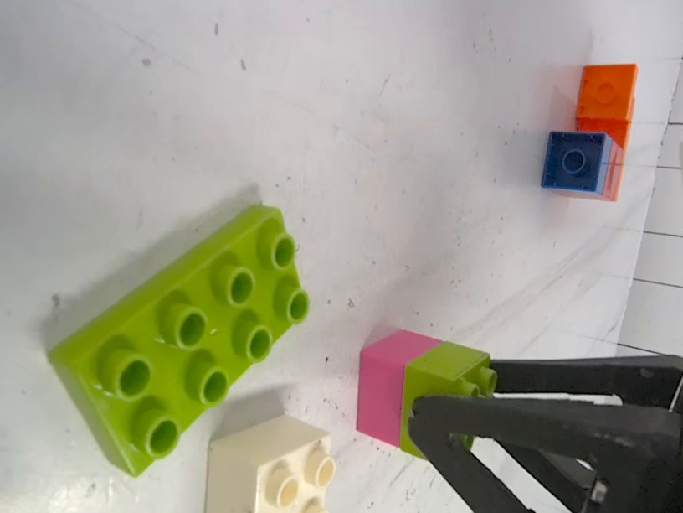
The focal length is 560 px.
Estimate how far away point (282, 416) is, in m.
0.178
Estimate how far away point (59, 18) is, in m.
0.101
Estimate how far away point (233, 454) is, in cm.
15.1
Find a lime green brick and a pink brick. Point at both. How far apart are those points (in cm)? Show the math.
Lime green brick: pixel (157, 358), depth: about 12.3 cm
Pink brick: pixel (386, 358), depth: about 20.7 cm
Offset across the image: about 5.8 cm
Depth offset = 20.7 - 12.3 = 8.4 cm
Distance = sqrt(offset across the image^2 + depth offset^2) = sqrt(5.8^2 + 8.4^2) = 10.2 cm
